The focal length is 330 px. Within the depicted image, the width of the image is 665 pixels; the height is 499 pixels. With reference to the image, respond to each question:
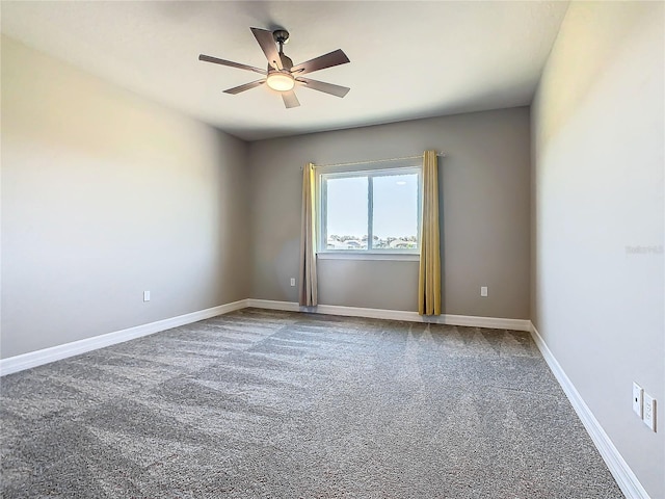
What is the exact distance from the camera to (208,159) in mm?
4512

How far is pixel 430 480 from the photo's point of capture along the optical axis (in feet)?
4.55

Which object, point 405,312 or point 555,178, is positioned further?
point 405,312

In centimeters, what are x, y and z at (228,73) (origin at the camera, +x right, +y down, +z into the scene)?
(-98, -165, 305)

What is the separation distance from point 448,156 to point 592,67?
7.68 feet

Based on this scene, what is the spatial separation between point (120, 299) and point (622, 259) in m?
4.03

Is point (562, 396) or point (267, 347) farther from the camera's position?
point (267, 347)

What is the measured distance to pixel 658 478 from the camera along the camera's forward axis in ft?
3.64

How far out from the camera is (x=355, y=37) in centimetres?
251

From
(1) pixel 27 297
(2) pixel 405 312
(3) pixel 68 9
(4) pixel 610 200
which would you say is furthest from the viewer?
(2) pixel 405 312

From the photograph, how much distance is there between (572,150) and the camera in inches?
83.0

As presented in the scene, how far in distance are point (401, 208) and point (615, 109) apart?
2.98 metres

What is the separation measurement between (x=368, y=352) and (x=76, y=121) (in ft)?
11.3

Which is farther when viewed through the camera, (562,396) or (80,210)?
(80,210)

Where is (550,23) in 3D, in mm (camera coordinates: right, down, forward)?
(1565, -1625, 2338)

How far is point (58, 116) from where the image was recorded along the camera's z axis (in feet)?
9.41

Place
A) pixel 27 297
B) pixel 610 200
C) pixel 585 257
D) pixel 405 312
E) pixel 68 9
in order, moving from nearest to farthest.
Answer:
pixel 610 200, pixel 585 257, pixel 68 9, pixel 27 297, pixel 405 312

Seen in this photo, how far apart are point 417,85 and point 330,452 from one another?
128 inches

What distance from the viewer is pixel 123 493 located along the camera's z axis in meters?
1.31

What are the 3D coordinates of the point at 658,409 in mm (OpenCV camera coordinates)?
(1124, 550, 1122)

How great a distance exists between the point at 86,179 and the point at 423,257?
3.70 m

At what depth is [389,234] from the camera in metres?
4.49

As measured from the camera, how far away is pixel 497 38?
2520 mm
